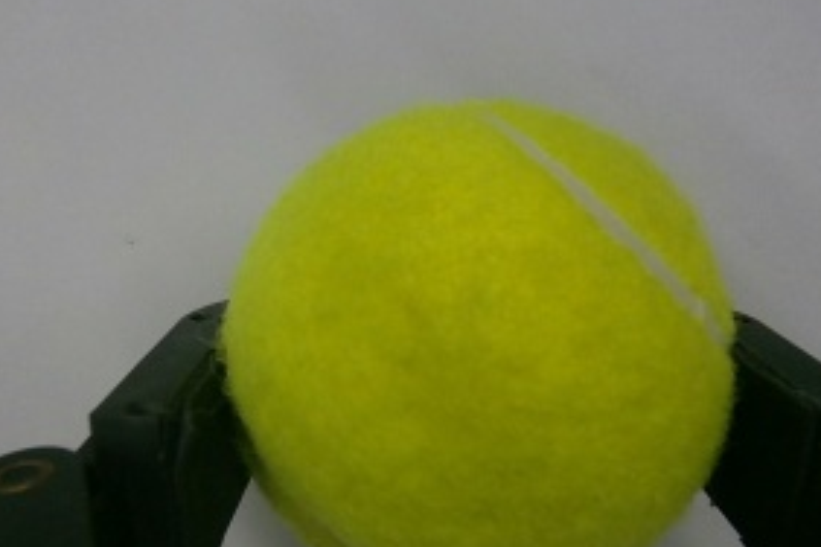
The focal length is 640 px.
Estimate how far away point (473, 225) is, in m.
0.063
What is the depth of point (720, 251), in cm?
12.8
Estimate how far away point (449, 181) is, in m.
0.066
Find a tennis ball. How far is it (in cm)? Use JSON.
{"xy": [476, 324], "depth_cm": 6.1}
